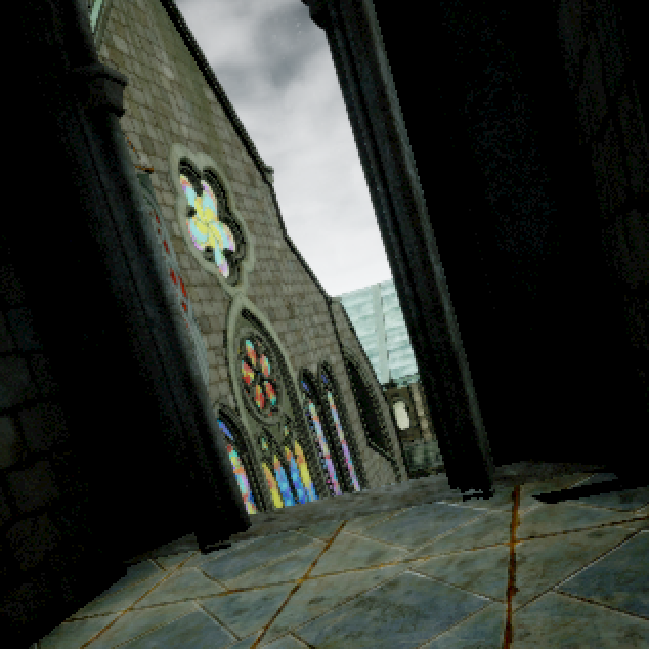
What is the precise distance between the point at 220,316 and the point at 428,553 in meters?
15.8

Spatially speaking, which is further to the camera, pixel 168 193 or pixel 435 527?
pixel 168 193

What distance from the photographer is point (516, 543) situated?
3.16 m

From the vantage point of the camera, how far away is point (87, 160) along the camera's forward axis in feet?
15.5

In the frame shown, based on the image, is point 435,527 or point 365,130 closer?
point 435,527

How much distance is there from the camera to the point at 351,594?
3.15 m

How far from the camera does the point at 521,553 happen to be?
3.02m

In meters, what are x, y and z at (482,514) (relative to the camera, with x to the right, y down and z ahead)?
(0.95, 1.15, 3.74)

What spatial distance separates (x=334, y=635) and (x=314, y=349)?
22.3 meters

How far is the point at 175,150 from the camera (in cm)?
1911

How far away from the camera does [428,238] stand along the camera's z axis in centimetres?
418

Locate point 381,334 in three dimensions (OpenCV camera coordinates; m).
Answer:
(3.70, 0.88, 41.17)

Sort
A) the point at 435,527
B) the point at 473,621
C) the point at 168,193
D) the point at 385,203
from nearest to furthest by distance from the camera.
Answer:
the point at 473,621
the point at 435,527
the point at 385,203
the point at 168,193

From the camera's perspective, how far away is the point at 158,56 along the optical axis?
20.1 metres

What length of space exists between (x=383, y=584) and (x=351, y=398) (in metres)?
24.6

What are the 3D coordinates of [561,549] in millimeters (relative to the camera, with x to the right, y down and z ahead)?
(1138, 1079, 2926)

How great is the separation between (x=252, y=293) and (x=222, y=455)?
54.5 ft

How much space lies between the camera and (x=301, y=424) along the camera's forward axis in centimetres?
2193

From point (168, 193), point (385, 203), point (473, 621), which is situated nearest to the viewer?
point (473, 621)

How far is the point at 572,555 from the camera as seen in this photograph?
283 centimetres

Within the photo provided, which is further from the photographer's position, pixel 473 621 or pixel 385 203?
pixel 385 203

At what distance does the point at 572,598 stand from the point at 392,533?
1572mm

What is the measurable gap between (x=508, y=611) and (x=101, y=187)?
3769mm
